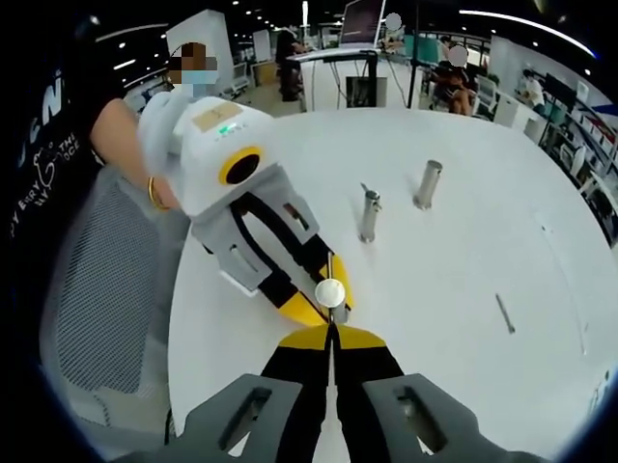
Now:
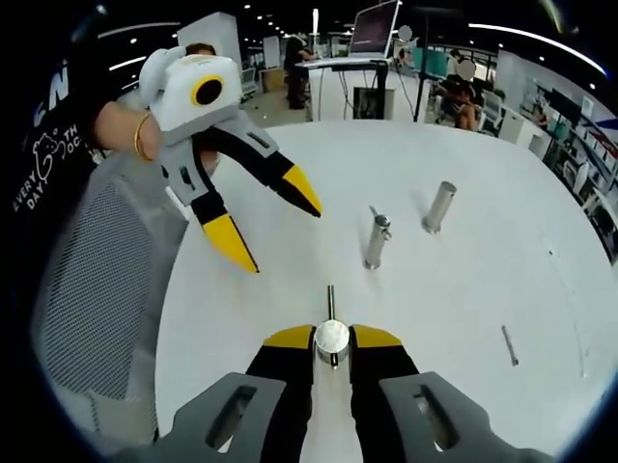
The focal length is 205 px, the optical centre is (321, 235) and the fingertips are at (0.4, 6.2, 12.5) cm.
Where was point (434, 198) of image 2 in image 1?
[423, 176]
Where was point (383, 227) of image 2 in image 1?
[374, 200]
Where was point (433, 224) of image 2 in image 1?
[423, 200]
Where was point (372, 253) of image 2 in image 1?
[365, 226]
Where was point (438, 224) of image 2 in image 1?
[429, 200]
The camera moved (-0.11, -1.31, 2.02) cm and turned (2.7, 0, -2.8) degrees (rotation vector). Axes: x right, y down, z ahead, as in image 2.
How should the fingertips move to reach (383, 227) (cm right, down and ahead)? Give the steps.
Match in image 1: (374, 200)
Lens distortion: small
With the camera's turn undone = (374, 200) rotated by (-2.7, 0, 2.8) degrees = (375, 212)
Parallax in y = 212 - 227 = -15 px
Pixels from centre = 212 - 235 = -23 px
Depth = (focal length × move down - pixels from centre × move ahead) / parallax = (205 × (-1.31) - (-23) × 2.02) / (-15) = (-268.55 - (-46.46)) / (-15) = -222.09 / (-15) = 14.8 cm
Right of the camera = (x - centre x) × depth / focal length = (383 - 321) × 14.8 / 205 = 4.5 cm
Down from the camera = (y - centre y) × depth / focal length = (227 - 235) × 14.8 / 205 = -0.6 cm
Offset = (right, down, depth) - fingertips = (4.5, -0.6, 14.8) - (0.4, 6.2, 12.5) = (4.1, -6.8, 2.3) cm
Is that point where the fingertips would close? no
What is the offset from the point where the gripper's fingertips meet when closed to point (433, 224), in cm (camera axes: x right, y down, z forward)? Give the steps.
Match in image 1: (423, 200)
Lens distortion: too large to triangulate
Estimated depth ≈ 21.9 cm
Right of the camera ≈ 13.2 cm
Down from the camera ≈ -1.4 cm
Offset = (right, down, depth) - fingertips = (13.2, -1.4, 21.9) - (0.4, 6.2, 12.5) = (12.8, -7.6, 9.4) cm
Is that point where the fingertips would close? no
